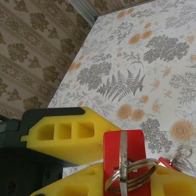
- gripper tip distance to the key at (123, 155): 2.7 cm
